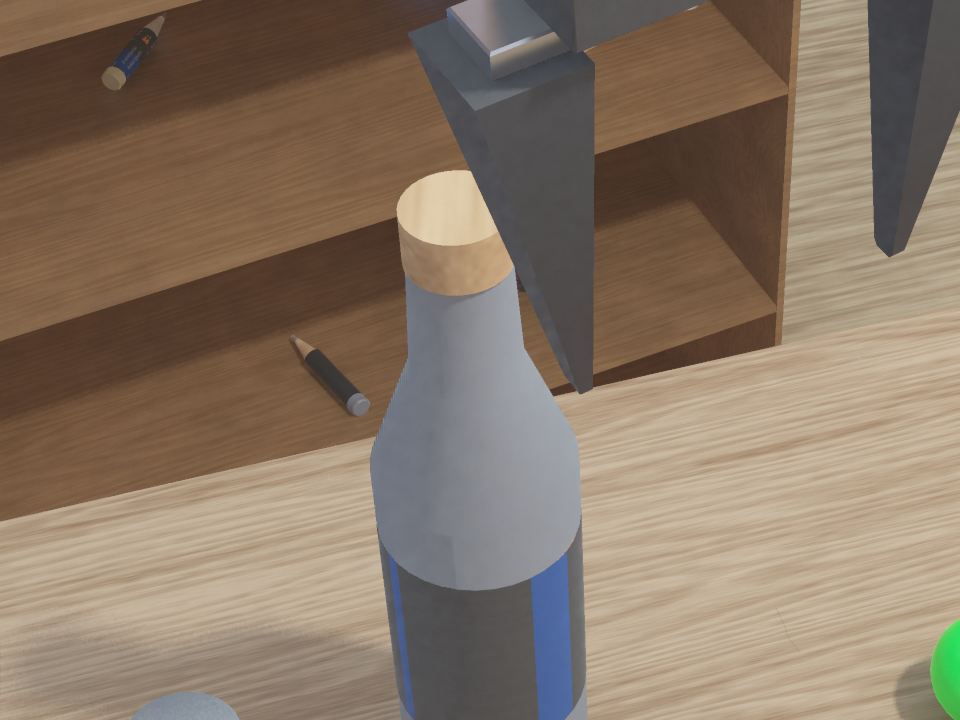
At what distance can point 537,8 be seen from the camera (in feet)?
1.195

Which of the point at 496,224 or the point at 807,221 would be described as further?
the point at 807,221

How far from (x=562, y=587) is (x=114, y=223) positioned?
2.818 ft

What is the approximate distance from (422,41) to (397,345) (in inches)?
50.25

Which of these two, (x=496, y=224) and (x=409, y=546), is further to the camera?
(x=409, y=546)

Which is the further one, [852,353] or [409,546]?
[852,353]

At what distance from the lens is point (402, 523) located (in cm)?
62.2

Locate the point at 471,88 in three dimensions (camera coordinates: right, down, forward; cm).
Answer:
(-0.1, -4.4, 36.4)

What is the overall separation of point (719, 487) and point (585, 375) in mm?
389

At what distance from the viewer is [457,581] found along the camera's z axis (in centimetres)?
62.8

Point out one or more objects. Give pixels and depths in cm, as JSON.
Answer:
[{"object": "bottle", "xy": [476, 485], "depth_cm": 60.7}]

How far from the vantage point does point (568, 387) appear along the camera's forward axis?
1896 mm

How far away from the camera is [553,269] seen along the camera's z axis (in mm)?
399

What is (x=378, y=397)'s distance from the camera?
161.0 cm

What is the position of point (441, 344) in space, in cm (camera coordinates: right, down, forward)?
(-1.0, -0.4, 58.5)

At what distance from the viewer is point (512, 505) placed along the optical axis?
612 mm

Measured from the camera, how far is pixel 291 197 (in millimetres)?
1459

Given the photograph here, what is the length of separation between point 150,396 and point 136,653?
0.868m
